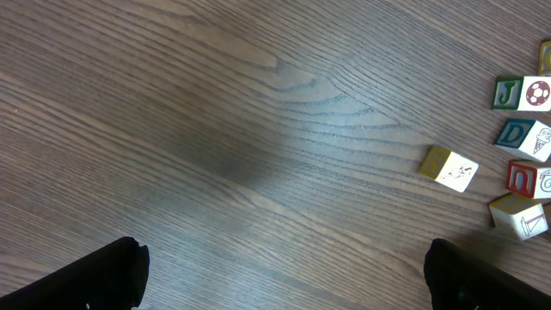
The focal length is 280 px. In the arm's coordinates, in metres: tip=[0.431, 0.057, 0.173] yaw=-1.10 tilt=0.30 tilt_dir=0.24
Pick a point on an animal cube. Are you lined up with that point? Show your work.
Animal cube: pixel (529, 173)
Spot straight below the gripper: (262, 159)
Error right in the image ≈ 0.254 m
Error up in the image ≈ -0.010 m
Image right, in the arm's axes = (cos(yaw), sin(yaw)) = (cos(-1.10), sin(-1.10)) = (0.454, -0.891)
Image up, in the arm's axes = (-sin(yaw), cos(yaw)) = (0.891, 0.454)
Move = error right × image right + error up × image up = 0.254 × (0.454, -0.891) + (-0.010) × (0.891, 0.454) = (0.106, -0.231) m
New position = tip + move = (0.431, 0.057) + (0.106, -0.231) = (0.537, -0.174) m
Length of the move = √(0.106² + (-0.231)²) = 0.254 m
Lined up (within 0.02 m)? 0.254 ≥ 0.02, so no
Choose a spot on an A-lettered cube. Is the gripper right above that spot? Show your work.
A-lettered cube: pixel (446, 167)
Spot straight below the gripper: (262, 159)
Error right in the image ≈ 0.165 m
Error up in the image ≈ -0.002 m
Image right, in the arm's axes = (cos(yaw), sin(yaw)) = (cos(-1.10), sin(-1.10)) = (0.454, -0.891)
Image up, in the arm's axes = (-sin(yaw), cos(yaw)) = (0.891, 0.454)
Move = error right × image right + error up × image up = 0.165 × (0.454, -0.891) + (-0.002) × (0.891, 0.454) = (0.073, -0.148) m
New position = tip + move = (0.431, 0.057) + (0.073, -0.148) = (0.504, -0.091) m
Length of the move = √(0.073² + (-0.148)²) = 0.165 m
Lined up (within 0.02 m)? 0.165 ≥ 0.02, so no
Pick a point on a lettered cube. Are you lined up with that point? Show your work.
Lettered cube: pixel (521, 91)
Spot straight below the gripper: (262, 159)
Error right in the image ≈ 0.224 m
Error up in the image ≈ 0.065 m
Image right, in the arm's axes = (cos(yaw), sin(yaw)) = (cos(-1.10), sin(-1.10)) = (0.454, -0.891)
Image up, in the arm's axes = (-sin(yaw), cos(yaw)) = (0.891, 0.454)
Move = error right × image right + error up × image up = 0.224 × (0.454, -0.891) + 0.065 × (0.891, 0.454) = (0.160, -0.170) m
New position = tip + move = (0.431, 0.057) + (0.160, -0.170) = (0.591, -0.113) m
Length of the move = √(0.160² + (-0.170)²) = 0.233 m
Lined up (within 0.02 m)? 0.233 ≥ 0.02, so no
